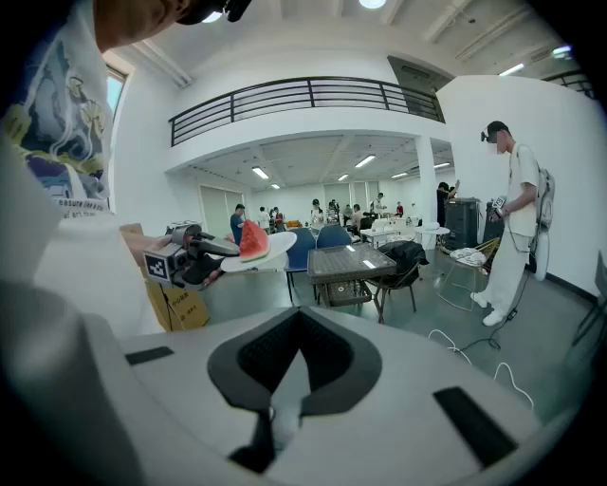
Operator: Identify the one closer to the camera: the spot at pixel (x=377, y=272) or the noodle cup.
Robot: Not in the image
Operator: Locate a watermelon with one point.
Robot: (x=253, y=240)
